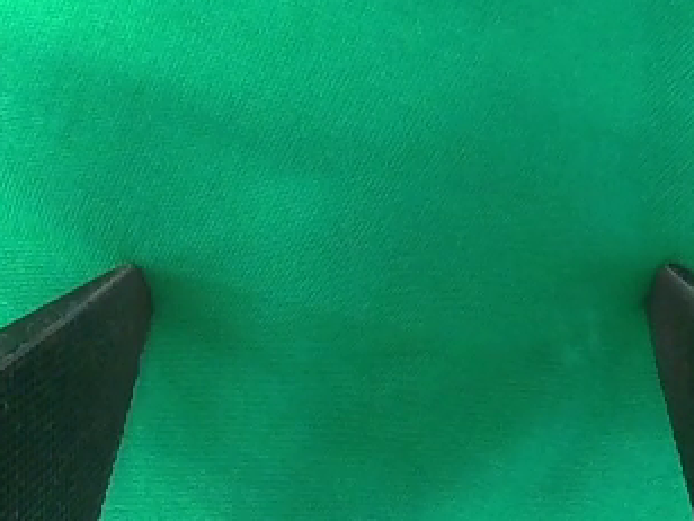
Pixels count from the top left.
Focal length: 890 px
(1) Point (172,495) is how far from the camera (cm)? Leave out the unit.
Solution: 17.4
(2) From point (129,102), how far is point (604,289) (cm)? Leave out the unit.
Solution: 8.4
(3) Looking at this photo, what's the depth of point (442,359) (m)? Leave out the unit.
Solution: 0.156
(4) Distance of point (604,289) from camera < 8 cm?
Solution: no
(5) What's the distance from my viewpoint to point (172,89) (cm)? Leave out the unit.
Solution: 13.9
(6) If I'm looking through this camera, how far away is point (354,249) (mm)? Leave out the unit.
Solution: 148
